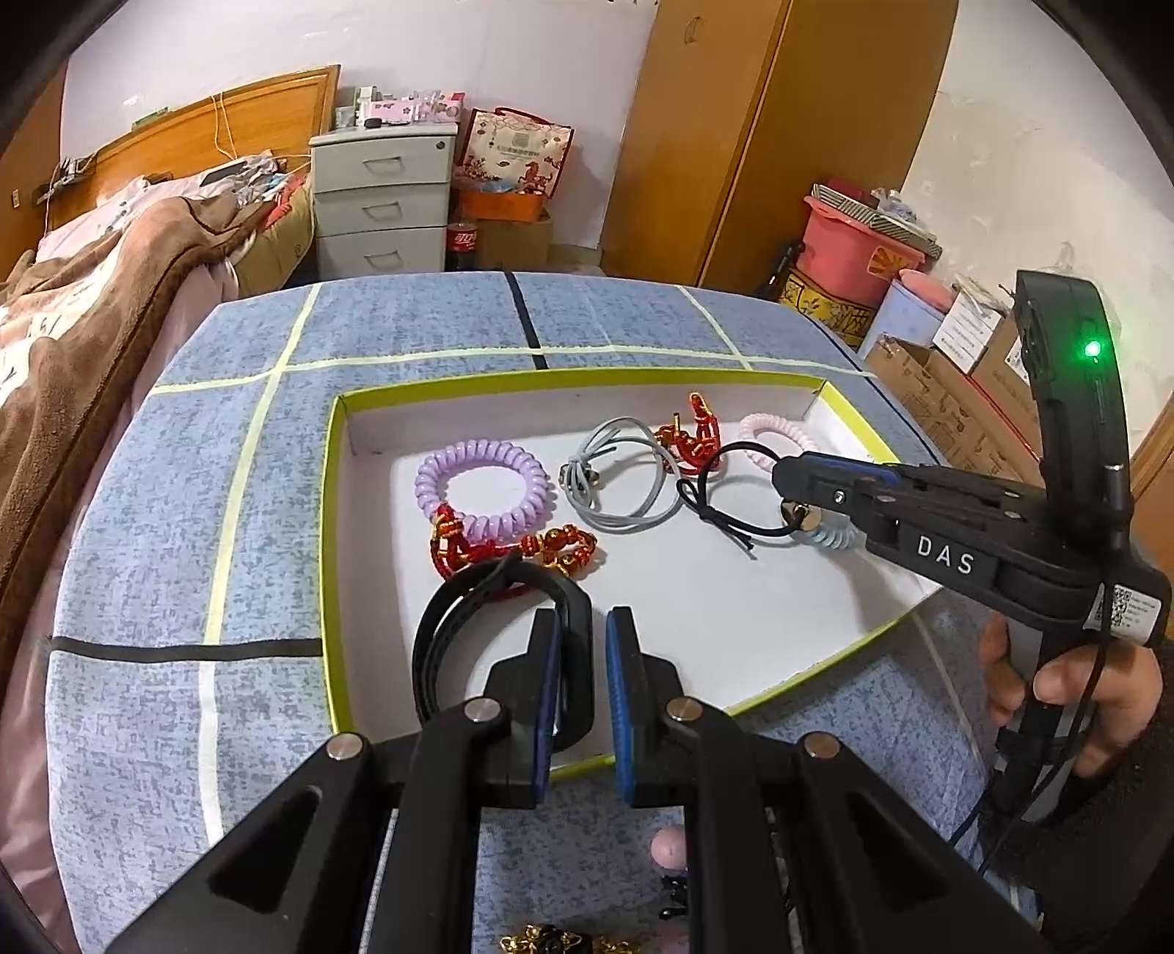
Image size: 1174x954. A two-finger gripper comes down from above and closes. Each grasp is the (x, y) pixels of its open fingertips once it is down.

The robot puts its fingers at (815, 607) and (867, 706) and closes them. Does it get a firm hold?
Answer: Yes

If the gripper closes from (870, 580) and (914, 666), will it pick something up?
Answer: No

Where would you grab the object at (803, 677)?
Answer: [[801, 644], [828, 701]]

